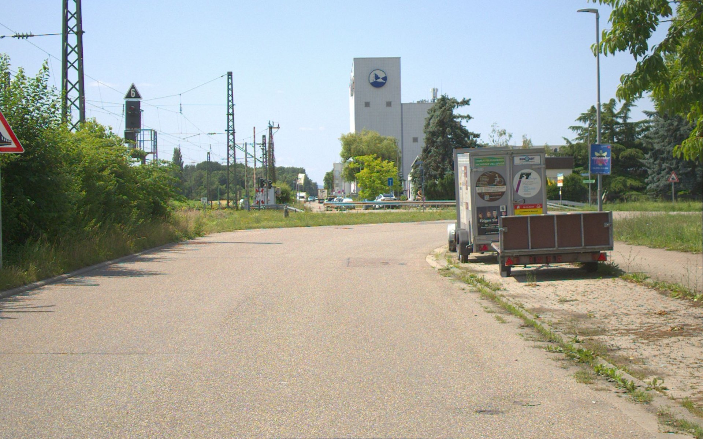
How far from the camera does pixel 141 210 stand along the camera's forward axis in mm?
33183

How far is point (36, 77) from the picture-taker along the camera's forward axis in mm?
24222

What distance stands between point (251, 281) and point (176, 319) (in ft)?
21.2

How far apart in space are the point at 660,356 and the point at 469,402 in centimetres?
312

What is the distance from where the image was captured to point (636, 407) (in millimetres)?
8967

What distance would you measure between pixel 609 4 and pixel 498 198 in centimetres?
1390

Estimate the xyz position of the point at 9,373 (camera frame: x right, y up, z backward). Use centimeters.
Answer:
(-281, -130, -1038)

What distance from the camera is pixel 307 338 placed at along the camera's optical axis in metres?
12.9

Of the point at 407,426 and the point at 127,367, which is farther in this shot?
the point at 127,367

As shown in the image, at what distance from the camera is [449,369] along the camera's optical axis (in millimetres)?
10814

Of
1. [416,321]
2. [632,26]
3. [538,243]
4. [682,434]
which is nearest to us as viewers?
[682,434]

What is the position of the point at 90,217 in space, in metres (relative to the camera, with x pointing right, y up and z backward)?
(-5.55, -0.06, -26.93)

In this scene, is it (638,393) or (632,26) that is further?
(632,26)

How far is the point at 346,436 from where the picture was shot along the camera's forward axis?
7.77m

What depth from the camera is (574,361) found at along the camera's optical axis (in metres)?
11.4

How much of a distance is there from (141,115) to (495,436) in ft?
163

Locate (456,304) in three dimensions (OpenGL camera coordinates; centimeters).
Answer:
(148, -122, -1723)

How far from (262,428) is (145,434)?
0.74 metres

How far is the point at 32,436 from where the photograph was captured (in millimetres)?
7773

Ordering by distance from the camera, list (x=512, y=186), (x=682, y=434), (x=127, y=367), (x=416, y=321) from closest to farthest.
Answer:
(x=682, y=434) → (x=127, y=367) → (x=416, y=321) → (x=512, y=186)

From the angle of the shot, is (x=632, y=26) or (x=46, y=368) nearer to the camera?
(x=46, y=368)

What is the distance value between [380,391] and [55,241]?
1531 cm

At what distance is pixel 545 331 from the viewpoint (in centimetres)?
1404
